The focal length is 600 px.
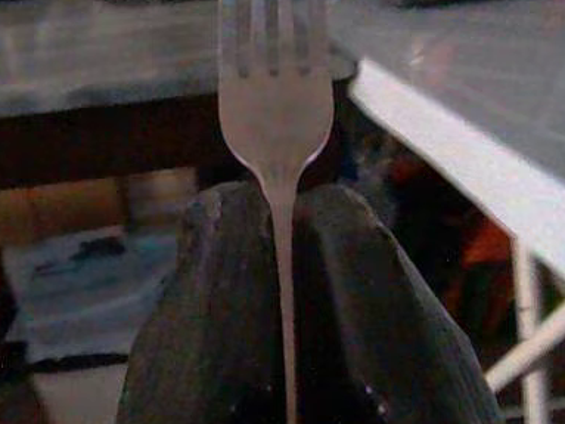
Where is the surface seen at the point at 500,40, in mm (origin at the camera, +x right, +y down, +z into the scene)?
(184, -145, 523)

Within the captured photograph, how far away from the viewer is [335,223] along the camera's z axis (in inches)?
3.10

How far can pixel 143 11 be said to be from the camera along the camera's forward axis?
754 millimetres

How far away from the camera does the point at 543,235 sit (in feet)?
0.93

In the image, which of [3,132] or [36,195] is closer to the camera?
[3,132]

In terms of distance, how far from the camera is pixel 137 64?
1.703 ft

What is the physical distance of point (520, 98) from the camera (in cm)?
38.3

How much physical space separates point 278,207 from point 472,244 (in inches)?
37.42

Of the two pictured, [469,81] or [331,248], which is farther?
[469,81]

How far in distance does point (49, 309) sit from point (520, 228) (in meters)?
0.80

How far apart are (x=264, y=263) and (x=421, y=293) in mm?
18

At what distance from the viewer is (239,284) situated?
6.8cm

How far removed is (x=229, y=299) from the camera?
0.216 feet

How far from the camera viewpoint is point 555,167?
290 millimetres

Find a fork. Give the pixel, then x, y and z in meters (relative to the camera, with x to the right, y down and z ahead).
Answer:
(273, 114), at (-0.002, -0.018, 0.110)

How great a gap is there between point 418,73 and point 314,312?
40.3cm

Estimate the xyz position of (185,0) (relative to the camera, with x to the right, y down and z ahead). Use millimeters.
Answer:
(-134, -290, 804)
